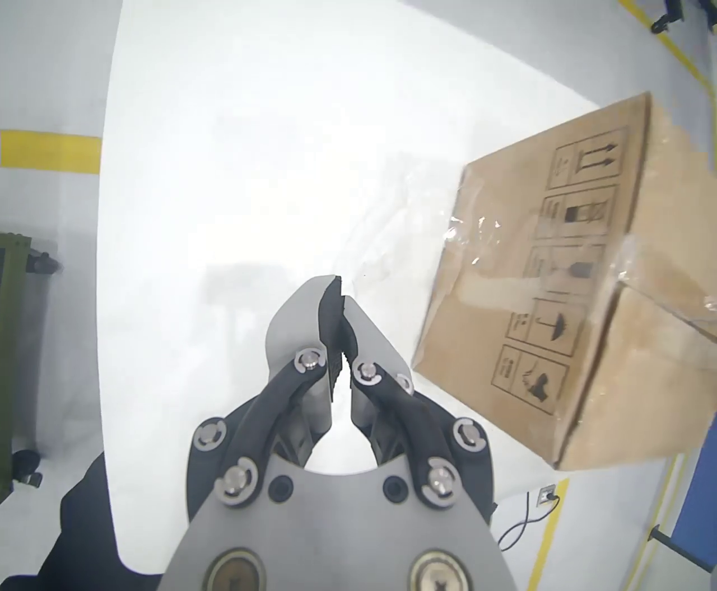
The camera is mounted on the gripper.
Pixel (541,542) lies at roughly 55 inches from the camera.
The real-world distance between pixel (541,542) and pixel (490,556) is approximately 86 inches.
From where the picture was taken, pixel (335,169) is about 10 inches away.
As for pixel (490,556) and pixel (517,436), the farther away is pixel (517,436).
The distance from the camera to pixel (237,45) is 8 inches.
Weighing pixel (425,459) against pixel (268,146) for camera distance, the nearer is pixel (425,459).
The actual distance between pixel (425,459) and pixel (335,169) is close to 10 inches.
